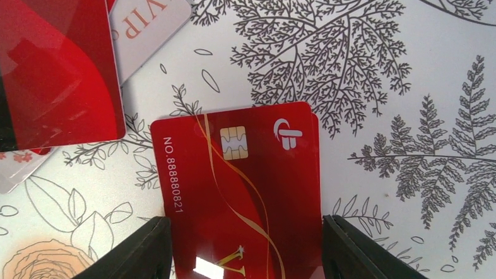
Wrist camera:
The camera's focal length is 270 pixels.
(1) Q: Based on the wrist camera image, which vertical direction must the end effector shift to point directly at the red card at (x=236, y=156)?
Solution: up
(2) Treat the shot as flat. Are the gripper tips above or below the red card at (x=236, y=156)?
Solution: below
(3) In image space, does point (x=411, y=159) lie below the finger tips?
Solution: no
